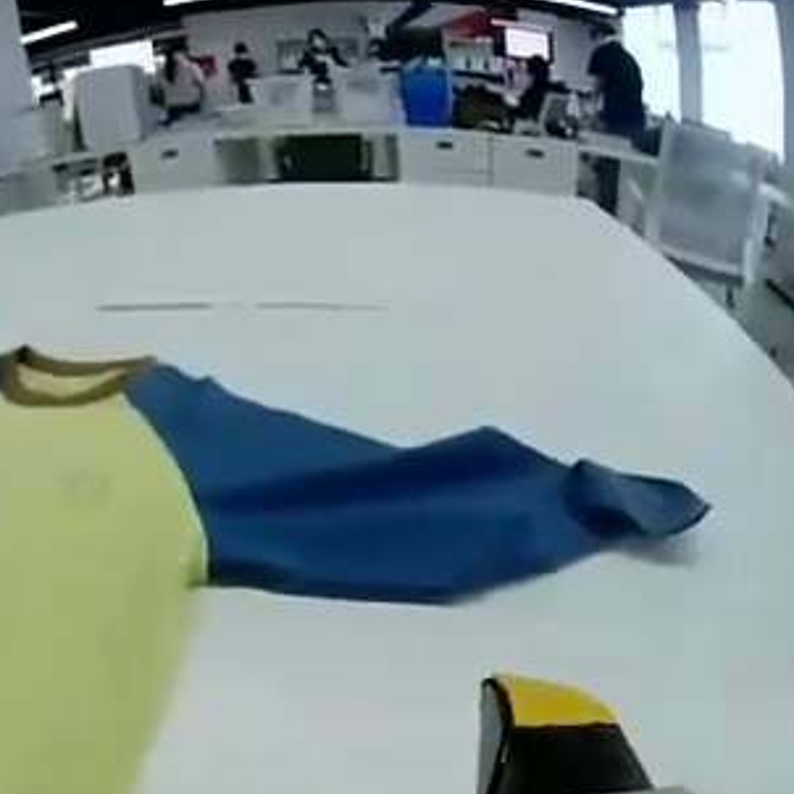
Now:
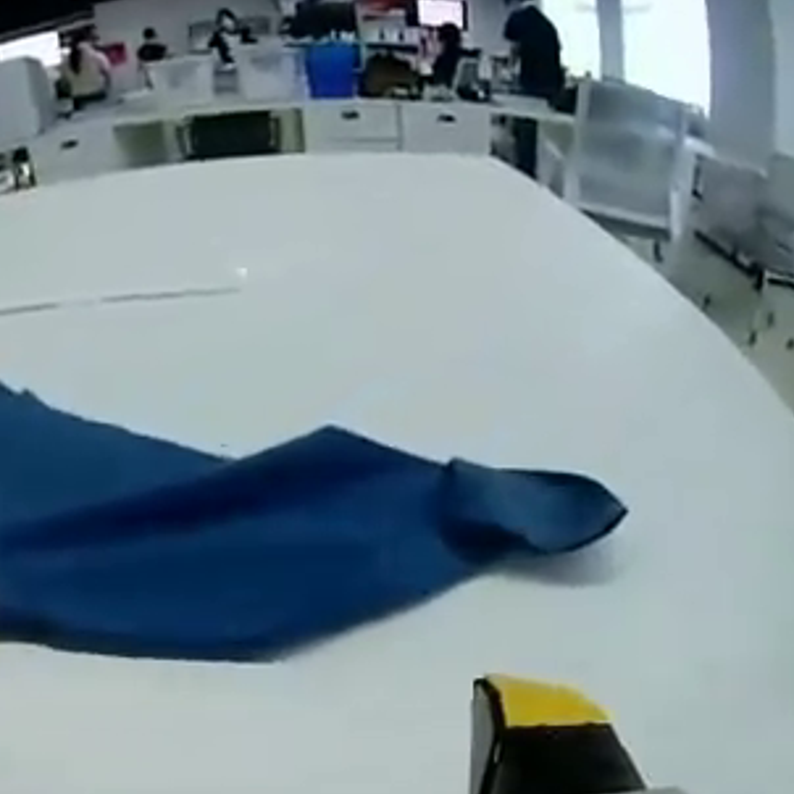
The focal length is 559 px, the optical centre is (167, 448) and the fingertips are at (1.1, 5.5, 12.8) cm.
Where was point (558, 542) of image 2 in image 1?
[660, 528]
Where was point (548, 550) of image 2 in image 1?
[653, 534]
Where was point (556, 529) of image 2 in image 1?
[658, 518]
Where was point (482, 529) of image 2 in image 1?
[605, 512]
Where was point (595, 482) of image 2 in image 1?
[684, 486]
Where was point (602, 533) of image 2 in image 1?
[692, 522]
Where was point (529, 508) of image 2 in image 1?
[638, 500]
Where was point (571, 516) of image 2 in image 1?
[669, 509]
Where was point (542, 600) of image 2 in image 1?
[649, 575]
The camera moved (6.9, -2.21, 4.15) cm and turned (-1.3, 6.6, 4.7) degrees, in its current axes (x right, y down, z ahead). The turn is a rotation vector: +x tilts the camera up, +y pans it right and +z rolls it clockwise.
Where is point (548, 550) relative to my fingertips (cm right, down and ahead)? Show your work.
Same point in image 1: (653, 534)
Lens distortion: large, but it has little effect on this depth
Corrected for the turn = (653, 534) rotated by (1.3, -6.6, -4.7) degrees = (553, 480)
Disparity in y = 480 - 550 = -70 px
Pixels from centre = 480 - 448 = 32 px
Depth = (focal length * move down - pixels from centre * move ahead) / disparity = (559 * (-2.21) - 32 * 4.15) / (-70) = (-1235.39 - 132.8) / (-70) = -1368.19 / (-70) = 19.5 cm
Right of the camera ~ 16.2 cm
Down from the camera ~ 4.4 cm
Offset = (right, down, depth) - fingertips = (16.2, 4.4, 19.5) - (1.1, 5.5, 12.8) = (15.1, -1.1, 6.7) cm
Would the fingertips close on that exact spot? no
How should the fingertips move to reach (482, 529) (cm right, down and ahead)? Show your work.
Same point in image 1: (605, 512)
Lens distortion: large, but it has little effect on this depth
Corrected for the turn = (605, 512) rotated by (1.3, -6.6, -4.7) degrees = (512, 464)
Disparity in y = 464 - 529 = -65 px
Pixels from centre = 464 - 448 = 16 px
Depth = (focal length * move down - pixels from centre * move ahead) / disparity = (559 * (-2.21) - 16 * 4.15) / (-65) = (-1235.39 - 66.4) / (-65) = -1301.79 / (-65) = 20.0 cm
Right of the camera ~ 12.9 cm
Down from the camera ~ 3.3 cm
Offset = (right, down, depth) - fingertips = (12.9, 3.3, 20.0) - (1.1, 5.5, 12.8) = (11.8, -2.2, 7.2) cm
Would the fingertips close on that exact spot? no
